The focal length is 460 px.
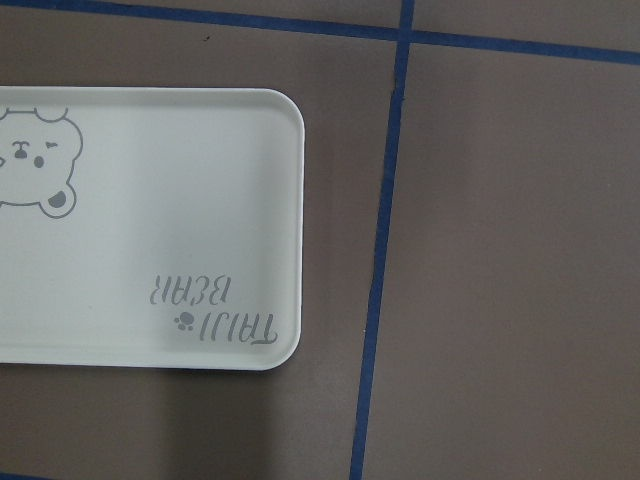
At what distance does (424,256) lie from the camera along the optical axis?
1.230 feet

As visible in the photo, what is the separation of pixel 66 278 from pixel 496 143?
1.204 ft

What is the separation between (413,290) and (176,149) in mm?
224

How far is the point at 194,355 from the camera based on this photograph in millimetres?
377

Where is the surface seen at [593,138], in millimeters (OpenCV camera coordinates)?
(219, -80, 371)

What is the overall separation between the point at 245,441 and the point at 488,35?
38.5cm

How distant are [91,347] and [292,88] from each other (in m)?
0.268

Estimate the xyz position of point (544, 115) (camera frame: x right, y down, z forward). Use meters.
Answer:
(0.179, -0.099, 0.371)

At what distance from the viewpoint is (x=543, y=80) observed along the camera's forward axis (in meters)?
0.371

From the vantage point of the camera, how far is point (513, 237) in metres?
0.373

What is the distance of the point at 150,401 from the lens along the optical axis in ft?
1.250

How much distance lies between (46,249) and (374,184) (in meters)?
0.274

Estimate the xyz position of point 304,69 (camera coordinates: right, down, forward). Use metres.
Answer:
(-0.014, -0.137, 0.374)

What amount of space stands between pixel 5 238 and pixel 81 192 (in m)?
0.074

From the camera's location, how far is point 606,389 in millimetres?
374

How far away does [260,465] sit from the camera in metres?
0.380

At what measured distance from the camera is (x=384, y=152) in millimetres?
374

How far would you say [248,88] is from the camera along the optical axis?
0.370 meters
